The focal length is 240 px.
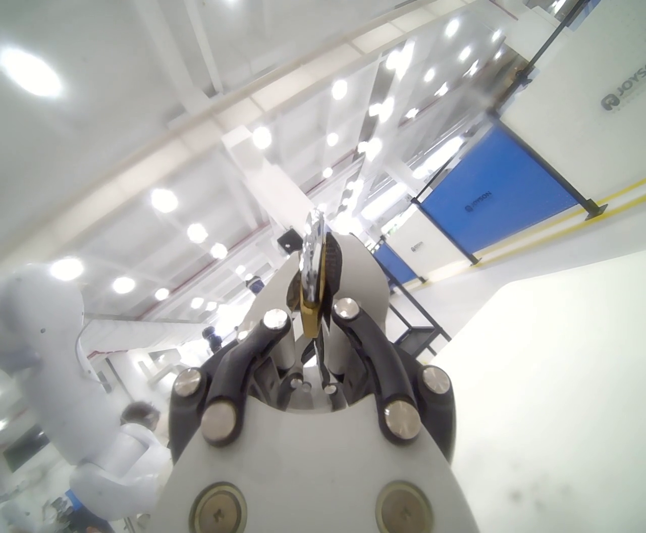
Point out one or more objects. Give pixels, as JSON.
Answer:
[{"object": "lock", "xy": [308, 316]}]

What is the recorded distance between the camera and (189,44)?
2268 millimetres

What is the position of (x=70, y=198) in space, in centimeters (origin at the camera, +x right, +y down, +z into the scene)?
(-265.2, -63.8, 240.9)

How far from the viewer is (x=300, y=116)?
3.403 meters

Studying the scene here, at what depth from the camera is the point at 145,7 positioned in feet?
5.875

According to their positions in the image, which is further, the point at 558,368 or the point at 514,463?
the point at 558,368

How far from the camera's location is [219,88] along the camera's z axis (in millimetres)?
2744

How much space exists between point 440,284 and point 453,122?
4274 mm

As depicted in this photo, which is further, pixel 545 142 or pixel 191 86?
pixel 191 86

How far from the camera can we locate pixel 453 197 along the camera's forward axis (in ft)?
9.085

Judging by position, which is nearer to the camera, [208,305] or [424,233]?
[424,233]

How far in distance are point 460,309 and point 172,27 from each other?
12.651 feet

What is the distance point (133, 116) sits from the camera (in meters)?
2.402

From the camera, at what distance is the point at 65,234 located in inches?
91.58

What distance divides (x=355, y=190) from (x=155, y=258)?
4.126 meters

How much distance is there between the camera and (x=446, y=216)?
303.8 centimetres

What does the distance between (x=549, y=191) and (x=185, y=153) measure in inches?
136.77

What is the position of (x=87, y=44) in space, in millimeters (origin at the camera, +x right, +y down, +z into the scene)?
(-1922, -1764, 1755)
